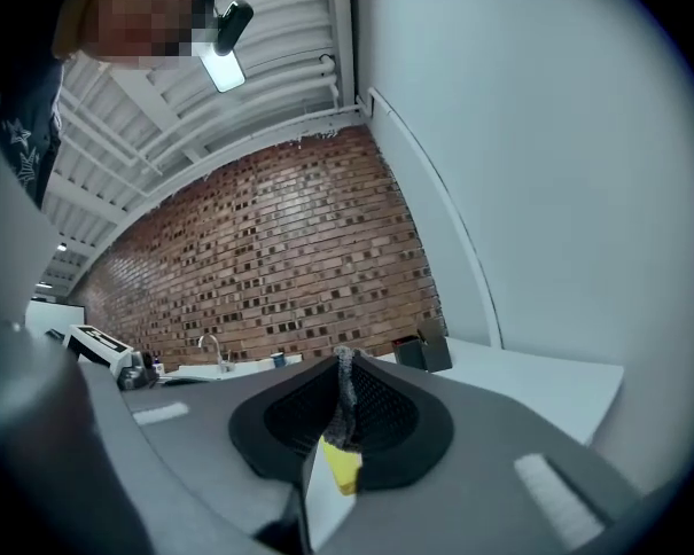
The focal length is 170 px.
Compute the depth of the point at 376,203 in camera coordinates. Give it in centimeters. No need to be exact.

101

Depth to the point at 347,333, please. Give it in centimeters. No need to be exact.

90

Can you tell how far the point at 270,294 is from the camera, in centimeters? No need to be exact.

96

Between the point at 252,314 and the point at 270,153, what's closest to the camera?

point at 252,314

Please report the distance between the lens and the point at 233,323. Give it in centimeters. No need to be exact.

94

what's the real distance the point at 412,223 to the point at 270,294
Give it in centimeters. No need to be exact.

94

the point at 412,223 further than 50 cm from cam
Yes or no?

yes

